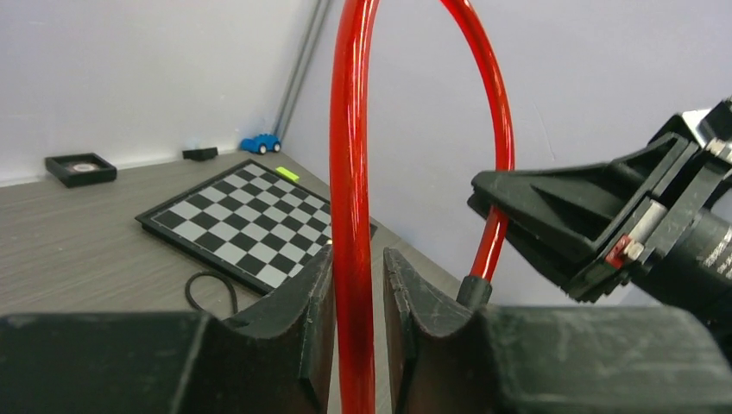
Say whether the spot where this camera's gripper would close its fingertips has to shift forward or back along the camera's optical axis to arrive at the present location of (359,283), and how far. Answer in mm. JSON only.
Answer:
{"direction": "back", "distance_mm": 32}

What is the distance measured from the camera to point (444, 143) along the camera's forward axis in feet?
2.559

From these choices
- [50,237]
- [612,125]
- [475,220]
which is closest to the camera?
[50,237]

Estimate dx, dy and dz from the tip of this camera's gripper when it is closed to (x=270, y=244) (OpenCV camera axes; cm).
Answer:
(-15.2, 4.1, 45.8)

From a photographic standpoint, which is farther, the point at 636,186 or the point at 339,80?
the point at 636,186

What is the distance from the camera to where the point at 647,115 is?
0.602 metres

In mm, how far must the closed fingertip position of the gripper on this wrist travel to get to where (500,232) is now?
112

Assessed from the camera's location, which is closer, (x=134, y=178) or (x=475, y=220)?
(x=134, y=178)

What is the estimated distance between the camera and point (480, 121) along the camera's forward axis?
0.735 m

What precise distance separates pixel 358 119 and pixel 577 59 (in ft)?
2.198

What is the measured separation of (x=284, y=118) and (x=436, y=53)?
0.418 meters

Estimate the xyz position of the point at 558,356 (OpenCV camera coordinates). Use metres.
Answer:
(0.017, 0.013, 0.032)

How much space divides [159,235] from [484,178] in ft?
1.588

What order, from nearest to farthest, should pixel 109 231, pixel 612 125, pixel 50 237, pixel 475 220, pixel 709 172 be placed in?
pixel 709 172 < pixel 50 237 < pixel 109 231 < pixel 612 125 < pixel 475 220

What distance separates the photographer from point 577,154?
0.665 m

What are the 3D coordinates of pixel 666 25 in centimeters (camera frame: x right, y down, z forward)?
(46.0, -27.9, 56.5)

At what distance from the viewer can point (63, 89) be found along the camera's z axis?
53.1 centimetres

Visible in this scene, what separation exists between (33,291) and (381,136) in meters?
0.648

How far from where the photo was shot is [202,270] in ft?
1.743

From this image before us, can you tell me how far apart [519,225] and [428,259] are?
1.990 feet

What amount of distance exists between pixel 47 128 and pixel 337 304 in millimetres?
642

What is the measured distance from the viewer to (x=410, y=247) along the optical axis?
831 mm

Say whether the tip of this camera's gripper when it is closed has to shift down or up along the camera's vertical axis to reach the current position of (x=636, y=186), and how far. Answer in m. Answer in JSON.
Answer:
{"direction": "up", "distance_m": 0.030}

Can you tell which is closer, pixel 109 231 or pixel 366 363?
pixel 366 363

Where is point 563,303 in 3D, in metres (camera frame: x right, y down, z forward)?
(0.397, 0.192, 0.745)

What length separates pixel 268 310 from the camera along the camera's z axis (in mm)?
83

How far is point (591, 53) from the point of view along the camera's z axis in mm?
620
